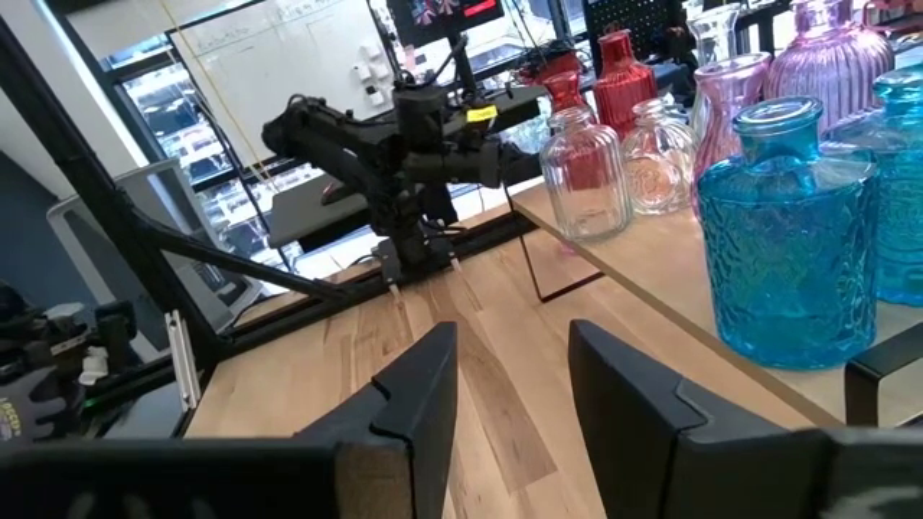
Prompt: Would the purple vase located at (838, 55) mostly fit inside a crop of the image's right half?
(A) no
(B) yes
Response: B

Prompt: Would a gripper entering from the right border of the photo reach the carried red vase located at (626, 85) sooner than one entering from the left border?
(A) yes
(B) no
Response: A

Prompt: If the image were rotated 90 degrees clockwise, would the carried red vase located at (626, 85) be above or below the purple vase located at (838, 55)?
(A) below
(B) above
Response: B

